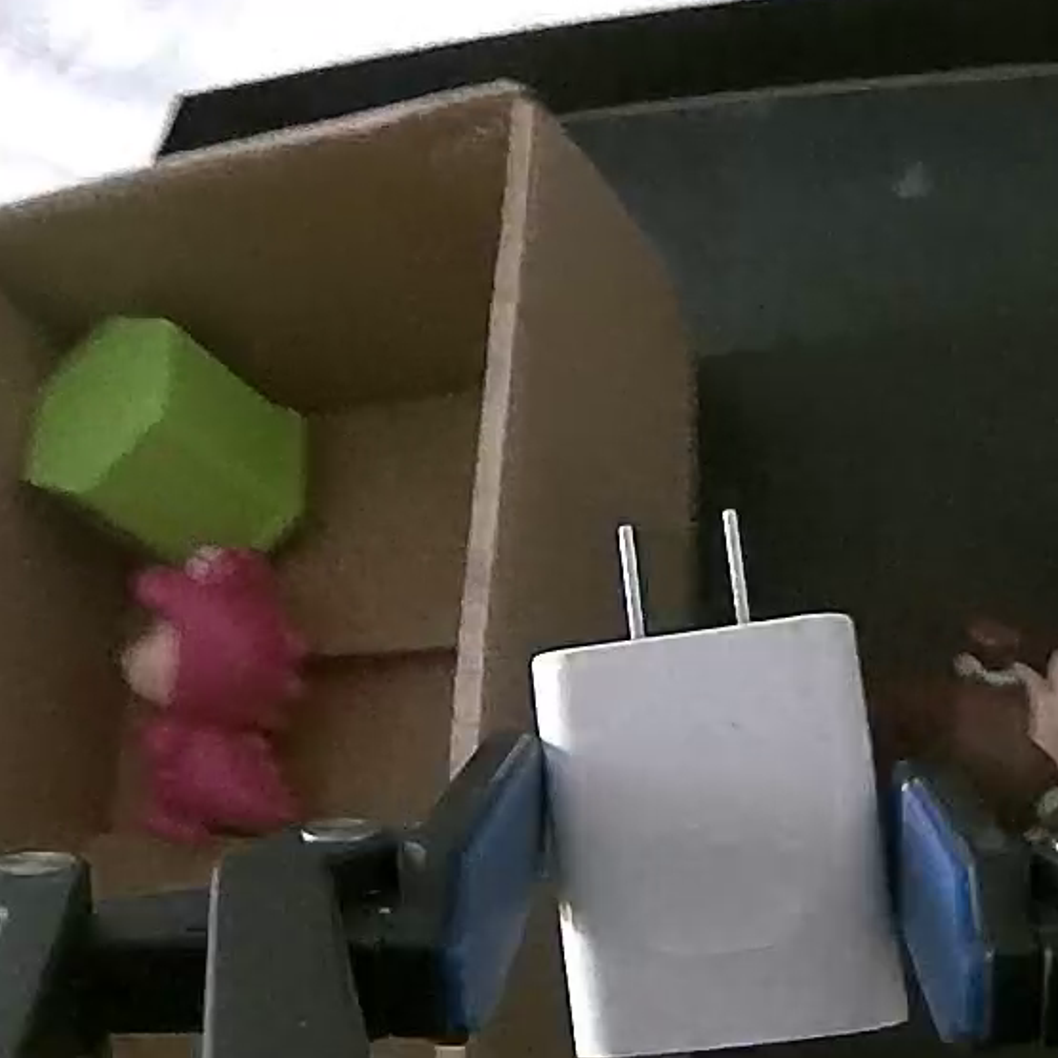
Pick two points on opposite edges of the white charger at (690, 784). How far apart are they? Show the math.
Actual size ≈ 2.9 cm
Endpoints: (552, 801), (872, 763)
Size in pixels = √((872 − 552)² + (801 − 763)²) = 322 px
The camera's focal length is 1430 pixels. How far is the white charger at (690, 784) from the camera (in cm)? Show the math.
Distance from the camera = focal length × actual size ÷ size in pixels = 1430 × 2.9 ÷ 322 = 12.9 cm
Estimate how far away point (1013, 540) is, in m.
0.28
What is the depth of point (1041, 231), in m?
0.31
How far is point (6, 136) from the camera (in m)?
0.49
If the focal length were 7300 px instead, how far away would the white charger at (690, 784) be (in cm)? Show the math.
Distance from the camera = focal length × actual size ÷ size in pixels = 7300 × 2.9 ÷ 322 = 65.7 cm
